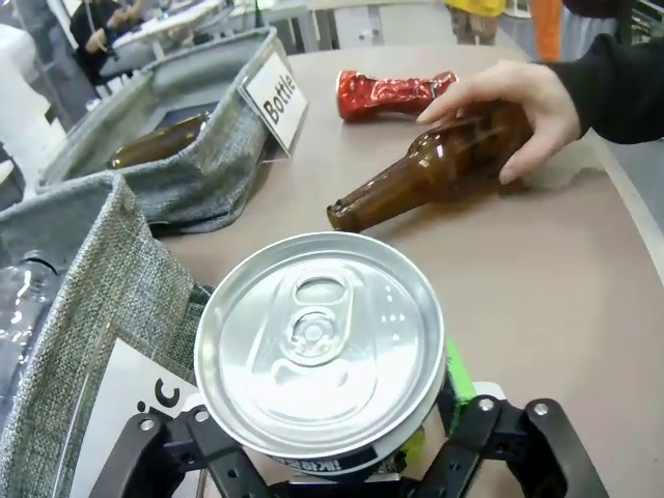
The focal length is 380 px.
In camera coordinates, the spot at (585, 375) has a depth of 17.6 centimetres.
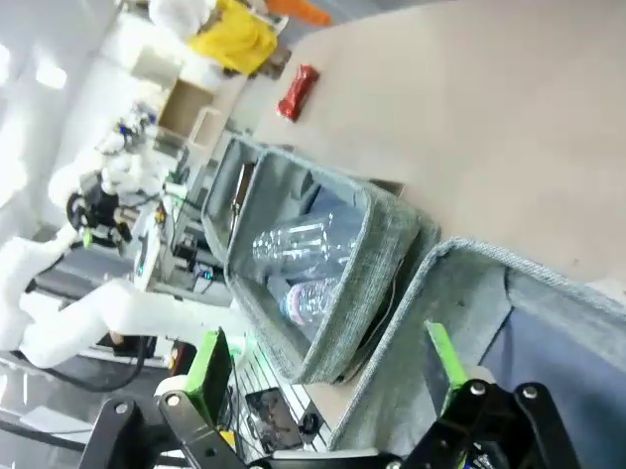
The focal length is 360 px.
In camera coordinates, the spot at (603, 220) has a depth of 21.7 centimetres.
